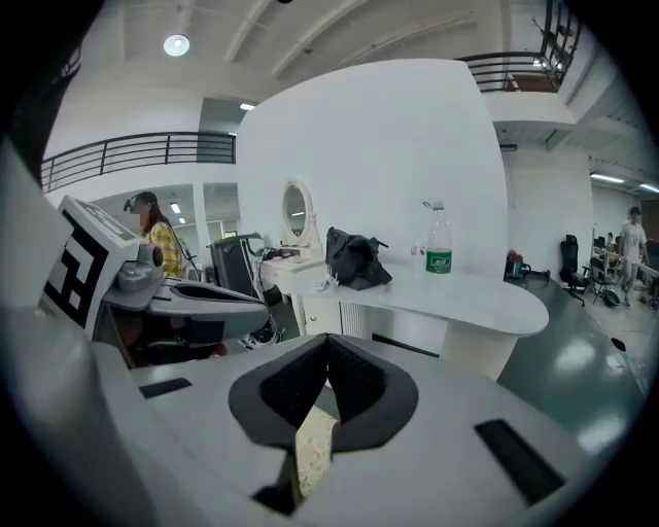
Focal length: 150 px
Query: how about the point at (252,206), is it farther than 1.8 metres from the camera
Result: Yes.
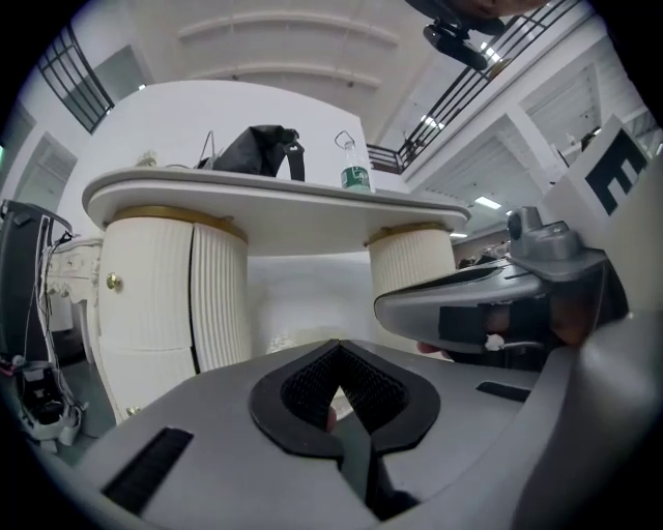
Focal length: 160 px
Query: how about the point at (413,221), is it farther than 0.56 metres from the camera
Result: No.
